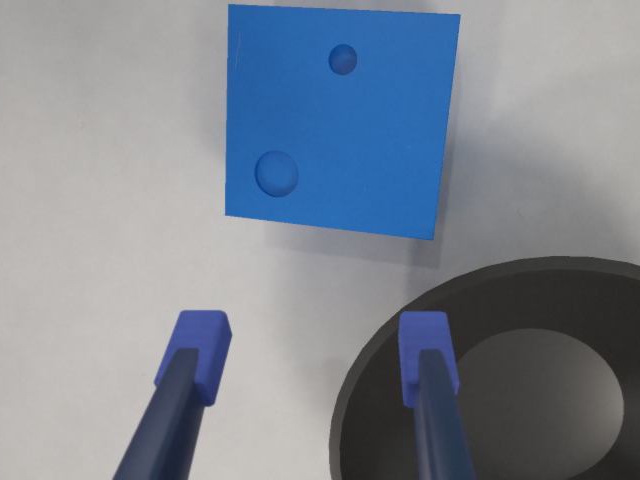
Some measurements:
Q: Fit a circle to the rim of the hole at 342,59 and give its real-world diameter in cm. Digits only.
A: 1.1
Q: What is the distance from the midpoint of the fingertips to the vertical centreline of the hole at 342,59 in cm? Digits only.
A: 7.4
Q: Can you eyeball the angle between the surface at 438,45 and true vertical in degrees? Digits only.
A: 90
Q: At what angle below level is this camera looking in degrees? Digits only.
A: 70
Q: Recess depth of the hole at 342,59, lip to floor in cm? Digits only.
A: 0.5
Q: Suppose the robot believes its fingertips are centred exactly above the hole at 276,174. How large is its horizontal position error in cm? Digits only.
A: 4.8
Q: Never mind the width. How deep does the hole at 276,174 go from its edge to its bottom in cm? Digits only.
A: 0.3
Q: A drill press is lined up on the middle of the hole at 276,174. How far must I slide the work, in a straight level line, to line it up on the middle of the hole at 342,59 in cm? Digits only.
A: 5.0
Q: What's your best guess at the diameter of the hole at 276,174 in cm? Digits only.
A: 1.9
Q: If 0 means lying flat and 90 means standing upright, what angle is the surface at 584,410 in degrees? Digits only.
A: 0
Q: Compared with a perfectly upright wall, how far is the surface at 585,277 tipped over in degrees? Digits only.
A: 33
